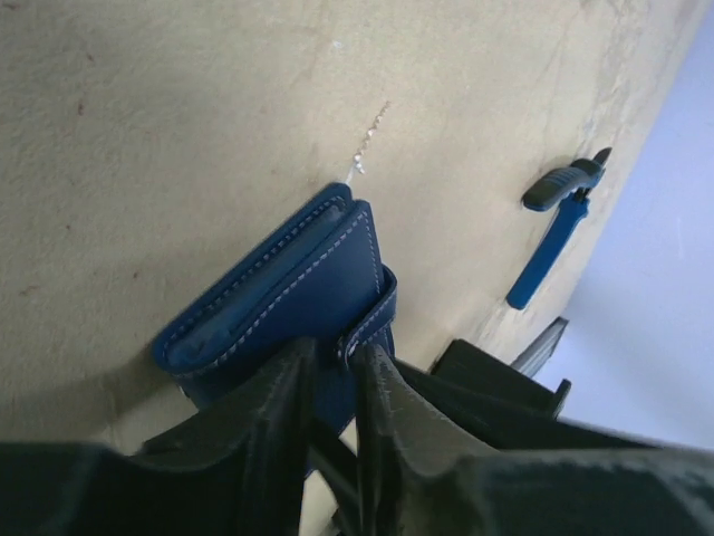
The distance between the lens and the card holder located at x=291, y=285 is 13.6 cm.
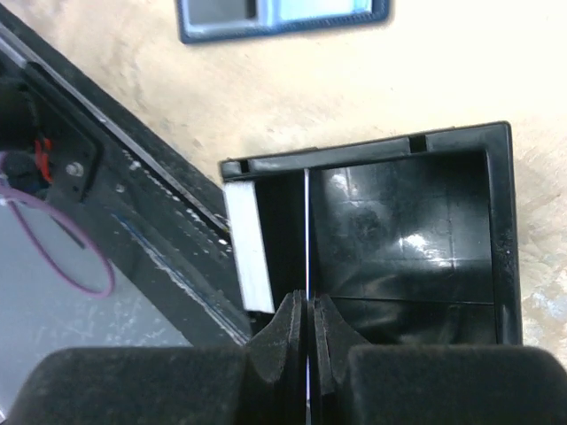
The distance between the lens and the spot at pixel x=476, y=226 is 22.0 cm.
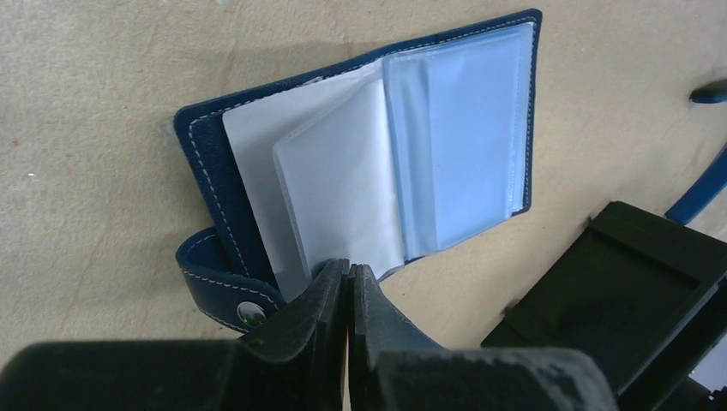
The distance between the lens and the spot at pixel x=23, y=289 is 11.5 cm.
